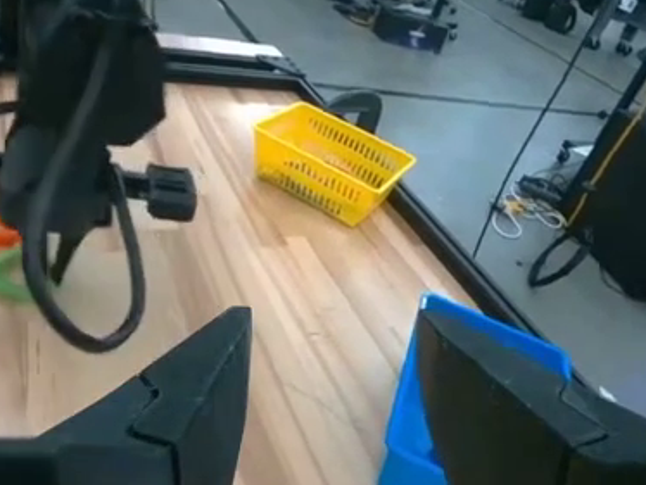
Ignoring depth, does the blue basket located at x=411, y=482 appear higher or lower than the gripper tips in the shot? Lower
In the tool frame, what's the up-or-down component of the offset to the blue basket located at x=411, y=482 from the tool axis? Down by 19.2 centimetres
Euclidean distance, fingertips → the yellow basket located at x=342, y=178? 44.2 centimetres
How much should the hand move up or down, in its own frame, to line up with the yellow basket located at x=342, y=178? Down by 8.6 centimetres
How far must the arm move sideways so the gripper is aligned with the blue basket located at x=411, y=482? Right by 5.9 centimetres
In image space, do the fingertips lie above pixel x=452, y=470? Yes
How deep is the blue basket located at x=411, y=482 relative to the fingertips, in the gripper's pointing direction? 15.5 centimetres
